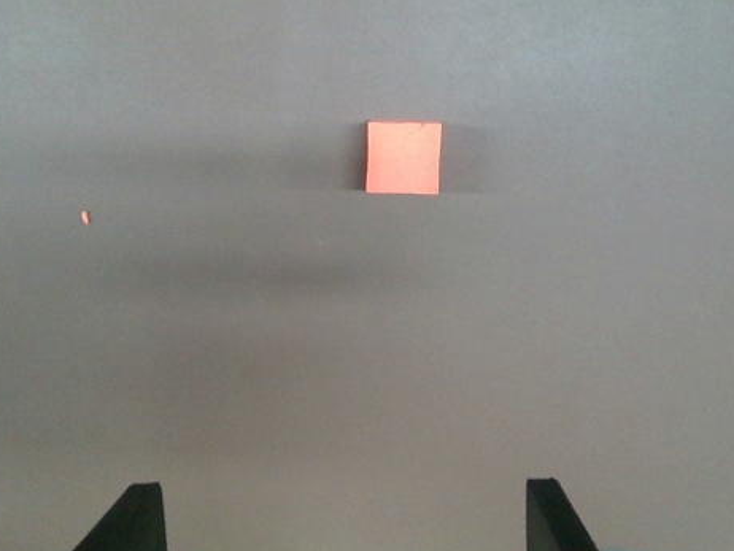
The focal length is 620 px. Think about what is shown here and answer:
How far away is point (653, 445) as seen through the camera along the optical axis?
63.8 cm

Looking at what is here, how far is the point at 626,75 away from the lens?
1.751ft

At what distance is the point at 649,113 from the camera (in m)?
0.54

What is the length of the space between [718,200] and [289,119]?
407mm

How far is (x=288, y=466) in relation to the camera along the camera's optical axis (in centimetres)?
68.6

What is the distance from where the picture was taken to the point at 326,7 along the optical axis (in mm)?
541

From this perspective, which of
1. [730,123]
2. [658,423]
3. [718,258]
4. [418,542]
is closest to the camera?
[730,123]

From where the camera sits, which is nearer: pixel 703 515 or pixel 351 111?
pixel 351 111

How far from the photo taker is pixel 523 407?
2.095 feet

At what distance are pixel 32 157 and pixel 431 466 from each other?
51.5 centimetres

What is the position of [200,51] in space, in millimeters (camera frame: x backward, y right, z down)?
(-561, -151, -205)

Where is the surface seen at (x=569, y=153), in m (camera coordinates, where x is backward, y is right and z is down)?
(-0.558, 0.187, -0.113)

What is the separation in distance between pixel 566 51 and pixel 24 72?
0.50 metres

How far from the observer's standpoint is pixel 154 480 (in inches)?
27.82

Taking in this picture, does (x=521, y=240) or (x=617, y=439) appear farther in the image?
(x=617, y=439)

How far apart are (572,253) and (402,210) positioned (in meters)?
0.17

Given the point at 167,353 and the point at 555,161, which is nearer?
the point at 555,161

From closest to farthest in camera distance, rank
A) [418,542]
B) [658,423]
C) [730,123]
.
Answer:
1. [730,123]
2. [658,423]
3. [418,542]

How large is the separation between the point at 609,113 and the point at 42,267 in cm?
57.8

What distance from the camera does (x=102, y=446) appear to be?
0.70 m

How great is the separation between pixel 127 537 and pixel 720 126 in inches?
22.91

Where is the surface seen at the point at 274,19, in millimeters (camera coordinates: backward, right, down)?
(-547, -83, -229)

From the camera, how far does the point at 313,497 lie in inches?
27.39
